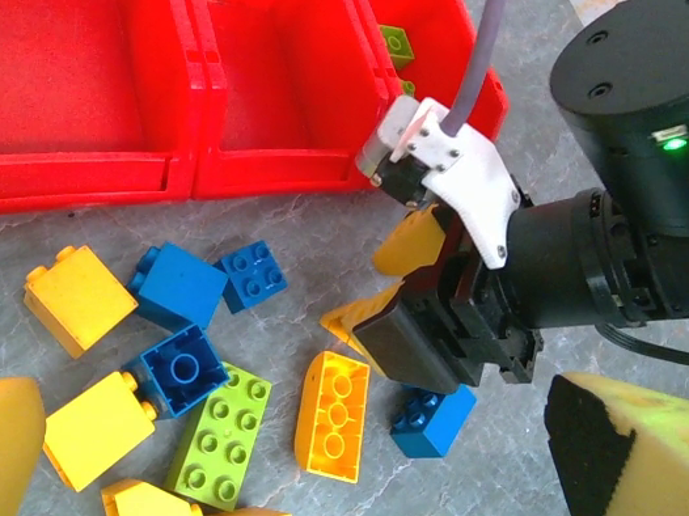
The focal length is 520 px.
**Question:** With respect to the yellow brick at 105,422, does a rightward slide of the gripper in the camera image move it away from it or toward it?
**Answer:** away from it

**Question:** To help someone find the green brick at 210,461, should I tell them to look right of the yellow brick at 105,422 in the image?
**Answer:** yes

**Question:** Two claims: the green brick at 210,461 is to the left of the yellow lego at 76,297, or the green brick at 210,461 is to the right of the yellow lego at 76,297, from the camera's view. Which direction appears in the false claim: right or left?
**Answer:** left

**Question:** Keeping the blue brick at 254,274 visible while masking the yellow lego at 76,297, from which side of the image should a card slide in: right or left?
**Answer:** left

